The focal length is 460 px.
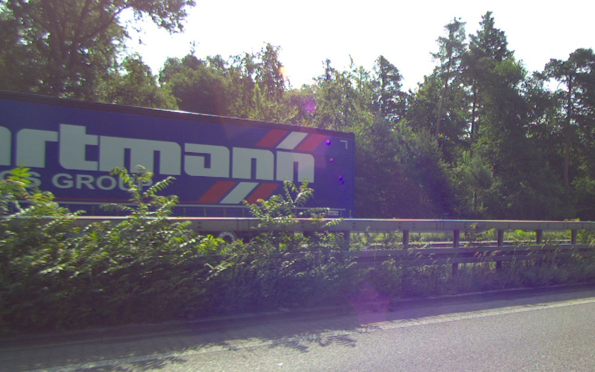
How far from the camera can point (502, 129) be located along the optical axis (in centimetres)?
4812

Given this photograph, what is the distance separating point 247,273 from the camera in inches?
258

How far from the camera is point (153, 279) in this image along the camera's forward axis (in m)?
6.13

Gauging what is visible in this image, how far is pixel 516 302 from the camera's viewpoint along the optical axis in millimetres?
7407

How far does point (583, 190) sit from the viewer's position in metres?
52.5

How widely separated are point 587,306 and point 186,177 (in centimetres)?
1038

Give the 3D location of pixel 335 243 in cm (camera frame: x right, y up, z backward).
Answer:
(71, -105, -865)

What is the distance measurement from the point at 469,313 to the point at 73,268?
5.32m

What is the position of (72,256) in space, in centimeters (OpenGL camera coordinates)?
(-265, -82, -585)

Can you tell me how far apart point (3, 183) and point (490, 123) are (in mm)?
50140

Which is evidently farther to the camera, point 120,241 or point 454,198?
point 454,198

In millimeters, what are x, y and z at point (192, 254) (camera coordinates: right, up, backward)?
(-1395, -905, -6465)

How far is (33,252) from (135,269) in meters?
1.16

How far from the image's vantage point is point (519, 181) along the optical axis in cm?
4327

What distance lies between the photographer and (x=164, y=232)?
22.0 feet

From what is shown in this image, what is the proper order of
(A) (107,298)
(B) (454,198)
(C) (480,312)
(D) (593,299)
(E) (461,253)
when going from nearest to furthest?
(A) (107,298) < (C) (480,312) < (D) (593,299) < (E) (461,253) < (B) (454,198)

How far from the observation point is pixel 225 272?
6467 mm

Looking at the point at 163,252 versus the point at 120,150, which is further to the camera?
the point at 120,150

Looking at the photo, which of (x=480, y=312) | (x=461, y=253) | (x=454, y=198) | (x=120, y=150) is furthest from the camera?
(x=454, y=198)

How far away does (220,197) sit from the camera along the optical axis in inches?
545

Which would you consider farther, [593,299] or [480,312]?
[593,299]

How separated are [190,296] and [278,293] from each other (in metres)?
1.18

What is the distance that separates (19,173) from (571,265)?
32.7 ft
